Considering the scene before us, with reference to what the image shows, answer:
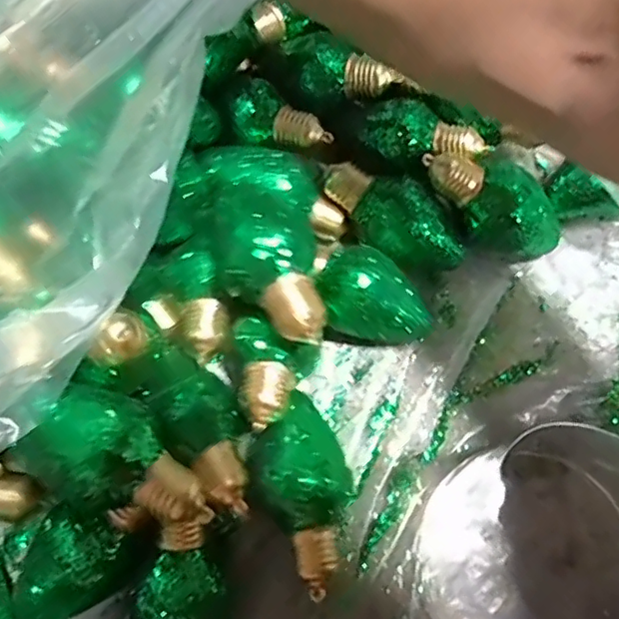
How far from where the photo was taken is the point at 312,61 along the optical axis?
360mm

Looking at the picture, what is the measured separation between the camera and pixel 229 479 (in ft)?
0.97

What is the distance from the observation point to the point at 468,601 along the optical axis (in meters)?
0.32

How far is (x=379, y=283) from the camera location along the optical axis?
0.33 meters

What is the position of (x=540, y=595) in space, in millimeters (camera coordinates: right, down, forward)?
(128, 159, 320)

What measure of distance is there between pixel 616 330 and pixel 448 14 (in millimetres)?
239

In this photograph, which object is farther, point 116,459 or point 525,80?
point 116,459

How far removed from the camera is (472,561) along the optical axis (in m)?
0.32

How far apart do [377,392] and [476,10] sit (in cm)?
21.3

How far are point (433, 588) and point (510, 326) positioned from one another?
16.1 cm

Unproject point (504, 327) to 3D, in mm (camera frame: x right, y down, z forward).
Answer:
(123, 12, 363)

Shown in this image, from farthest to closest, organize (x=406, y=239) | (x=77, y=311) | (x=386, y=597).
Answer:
1. (x=406, y=239)
2. (x=386, y=597)
3. (x=77, y=311)

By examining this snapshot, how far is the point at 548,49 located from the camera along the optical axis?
20.4cm

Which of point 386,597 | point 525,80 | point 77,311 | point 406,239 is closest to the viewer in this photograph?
point 525,80

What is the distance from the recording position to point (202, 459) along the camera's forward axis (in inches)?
11.75

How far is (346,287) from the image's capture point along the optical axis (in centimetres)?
31.9

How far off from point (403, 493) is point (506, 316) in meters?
0.13

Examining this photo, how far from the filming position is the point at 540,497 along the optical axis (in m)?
0.34

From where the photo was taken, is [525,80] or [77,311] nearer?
[525,80]

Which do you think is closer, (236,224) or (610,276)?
(236,224)

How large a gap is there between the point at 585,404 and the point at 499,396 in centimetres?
5.1

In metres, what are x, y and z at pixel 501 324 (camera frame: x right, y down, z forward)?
(0.121, 0.010, 0.363)

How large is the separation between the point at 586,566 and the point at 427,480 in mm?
101
